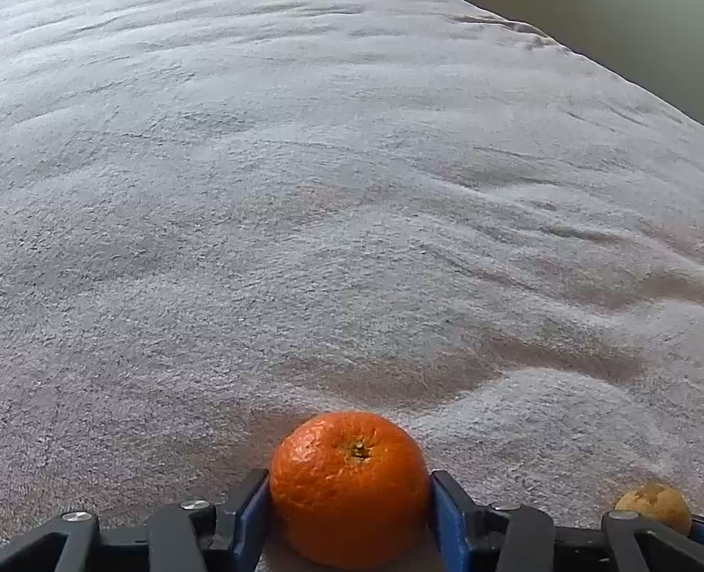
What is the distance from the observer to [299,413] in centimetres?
18.1

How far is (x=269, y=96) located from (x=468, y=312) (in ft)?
0.82

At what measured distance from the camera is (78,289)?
0.21 metres

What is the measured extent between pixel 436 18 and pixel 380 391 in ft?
2.34

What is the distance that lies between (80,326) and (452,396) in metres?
0.15

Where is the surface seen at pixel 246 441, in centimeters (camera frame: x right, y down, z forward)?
(-3.5, 5.0, 17.0)

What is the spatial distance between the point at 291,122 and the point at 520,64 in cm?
39.0

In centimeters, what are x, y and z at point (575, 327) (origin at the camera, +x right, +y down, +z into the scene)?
(10.2, 1.7, 23.3)

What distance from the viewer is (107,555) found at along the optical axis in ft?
0.28

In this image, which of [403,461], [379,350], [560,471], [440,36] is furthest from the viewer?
[440,36]

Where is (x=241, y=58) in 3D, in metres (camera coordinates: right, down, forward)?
(-0.101, -0.212, 0.462)

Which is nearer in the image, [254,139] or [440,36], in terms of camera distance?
[254,139]

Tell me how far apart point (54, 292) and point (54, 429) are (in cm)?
7.3

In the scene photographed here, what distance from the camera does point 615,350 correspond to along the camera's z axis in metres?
0.23

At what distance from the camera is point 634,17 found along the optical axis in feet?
4.38

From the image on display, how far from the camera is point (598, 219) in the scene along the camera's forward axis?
12.48 inches

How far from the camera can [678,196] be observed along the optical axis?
0.39 metres

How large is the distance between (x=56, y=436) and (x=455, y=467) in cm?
13.8

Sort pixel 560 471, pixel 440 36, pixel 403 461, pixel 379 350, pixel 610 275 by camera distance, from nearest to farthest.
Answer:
pixel 403 461
pixel 560 471
pixel 379 350
pixel 610 275
pixel 440 36

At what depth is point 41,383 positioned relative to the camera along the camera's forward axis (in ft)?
0.57

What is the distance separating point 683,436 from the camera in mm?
197
